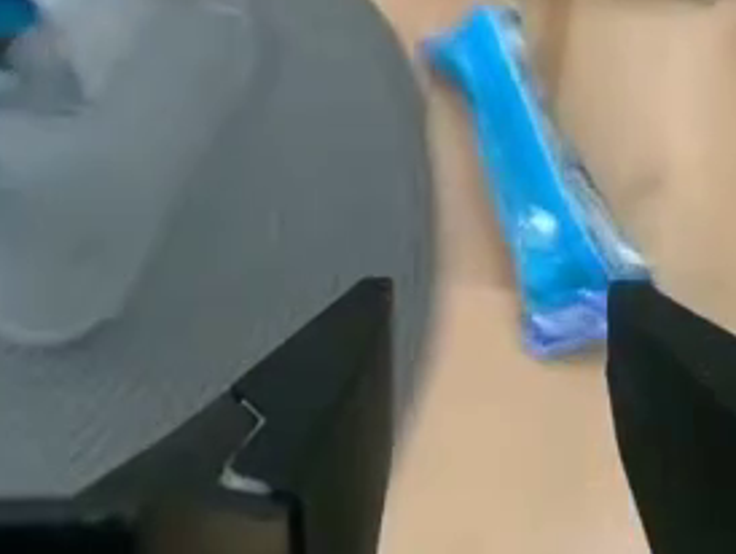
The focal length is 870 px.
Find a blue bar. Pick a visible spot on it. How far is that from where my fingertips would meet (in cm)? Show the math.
Where the fingertips would meet: pixel (501, 315), depth ≈ 11.0 cm
Blue bar: pixel (535, 184), depth ≈ 26.3 cm
Ahead = object depth - fingertip depth = 26.3 - 11.0 = 15.3 cm
Right of the fingertips ≈ 2.5 cm
Down from the fingertips ≈ -1.3 cm
Distance = sqrt(ahead^2 + right^2 + down^2) = sqrt(15.3^2 + 2.5^2 + (-1.3)^2) = 15.6 cm
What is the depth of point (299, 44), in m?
0.328
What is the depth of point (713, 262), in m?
0.268
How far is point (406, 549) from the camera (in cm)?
22.7
